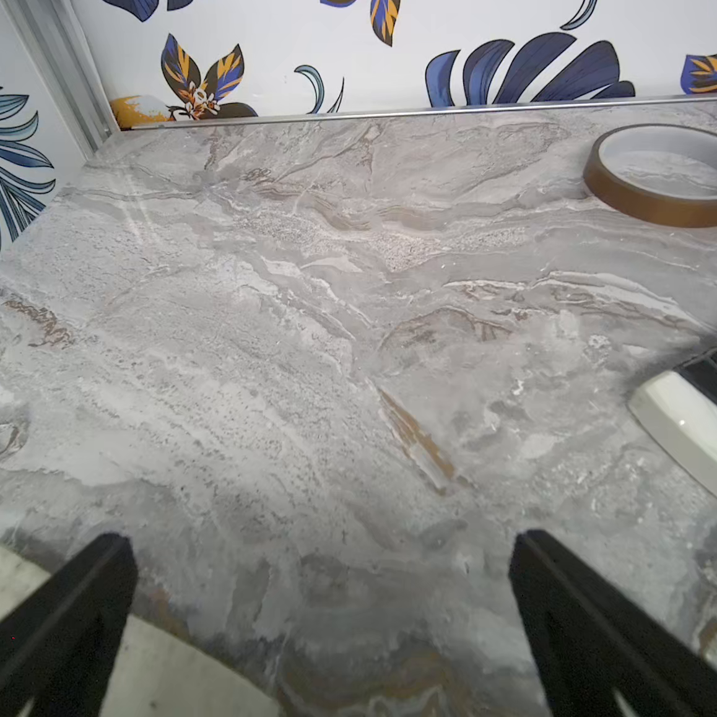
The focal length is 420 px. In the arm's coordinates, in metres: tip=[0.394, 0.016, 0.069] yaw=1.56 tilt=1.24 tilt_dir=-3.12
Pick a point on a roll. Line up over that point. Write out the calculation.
Roll: at (672, 210)
Going straight down, the gripper lands at: (340, 625)
Error right in the image ≈ 0.203 m
Error up in the image ≈ 0.188 m
Image right, in the arm's axes = (cos(yaw), sin(yaw)) = (cos(1.56), sin(1.56)) = (0.011, 1.000)
Image up, in the arm's axes = (-sin(yaw), cos(yaw)) = (-1.000, 0.011)
Move = error right * image right + error up * image up = 0.203 * (0.011, 1.000) + 0.188 * (-1.000, 0.011) = (-0.186, 0.205) m
Target = tip + move = (0.394, 0.016) + (-0.186, 0.205) = (0.208, 0.221) m
Distance to move = sqrt((-0.186)^2 + 0.205^2) = 0.277 m
Already lined up (within 0.02 m)? 0.277 >= 0.02, so no
